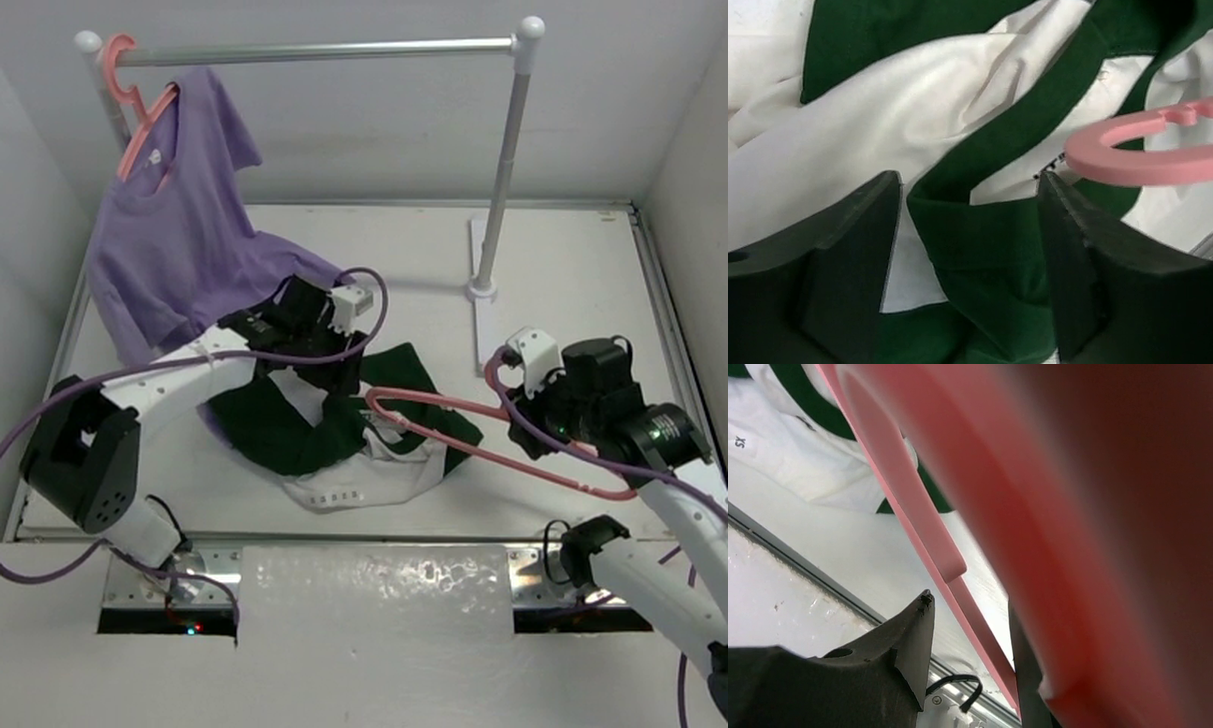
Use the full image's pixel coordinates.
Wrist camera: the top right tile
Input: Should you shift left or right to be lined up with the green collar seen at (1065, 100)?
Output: right
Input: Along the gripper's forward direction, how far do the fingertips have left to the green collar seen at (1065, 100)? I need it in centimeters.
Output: 5.1
